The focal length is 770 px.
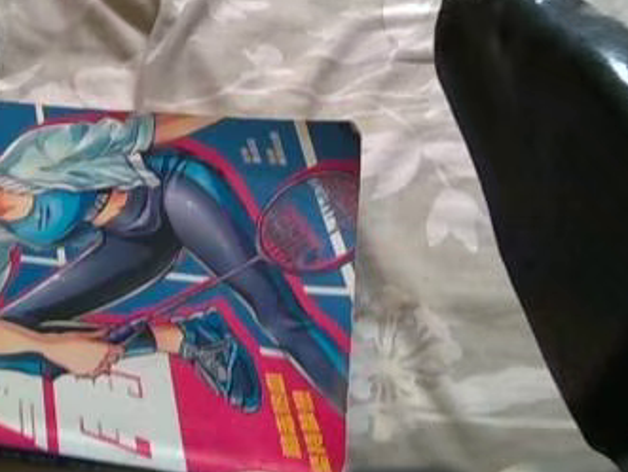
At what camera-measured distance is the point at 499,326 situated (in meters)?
0.306

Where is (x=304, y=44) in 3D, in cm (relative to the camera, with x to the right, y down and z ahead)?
(-0.6, -9.8, 37.9)

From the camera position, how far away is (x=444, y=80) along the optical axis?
97 mm

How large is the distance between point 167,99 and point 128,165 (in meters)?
0.050

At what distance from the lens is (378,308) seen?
30.5cm

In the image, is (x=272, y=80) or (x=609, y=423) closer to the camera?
(x=609, y=423)

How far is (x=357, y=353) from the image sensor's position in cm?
29.6

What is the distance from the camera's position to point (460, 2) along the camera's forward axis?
90 mm

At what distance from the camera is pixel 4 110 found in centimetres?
31.7

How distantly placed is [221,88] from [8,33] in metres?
0.117

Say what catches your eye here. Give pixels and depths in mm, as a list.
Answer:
- magazine (162, 290): 284 mm

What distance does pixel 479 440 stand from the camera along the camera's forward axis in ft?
0.929

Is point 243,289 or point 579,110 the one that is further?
point 243,289

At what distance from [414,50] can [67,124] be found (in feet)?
0.583

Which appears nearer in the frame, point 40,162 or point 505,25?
point 505,25

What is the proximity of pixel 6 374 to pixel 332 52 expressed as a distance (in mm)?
219

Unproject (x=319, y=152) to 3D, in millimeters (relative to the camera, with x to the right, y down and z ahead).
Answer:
(1, -35, 314)

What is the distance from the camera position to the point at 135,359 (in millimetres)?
270
